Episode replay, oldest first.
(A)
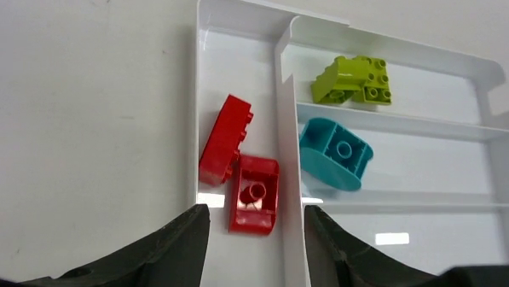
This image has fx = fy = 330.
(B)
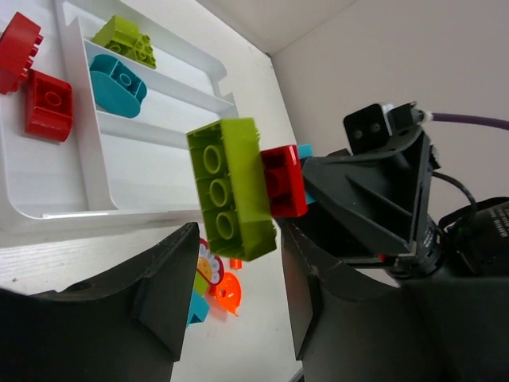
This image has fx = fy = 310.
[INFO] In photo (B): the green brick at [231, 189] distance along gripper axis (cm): 1.0
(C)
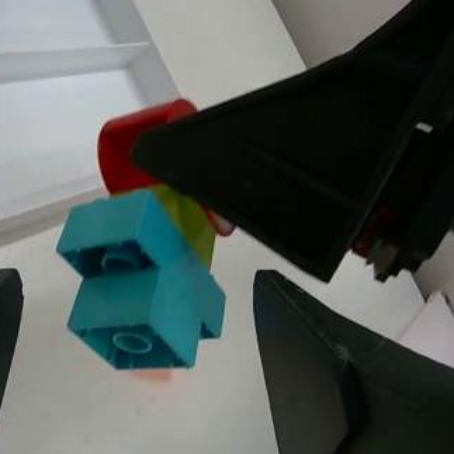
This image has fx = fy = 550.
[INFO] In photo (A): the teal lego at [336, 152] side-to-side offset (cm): 5.4 to the right
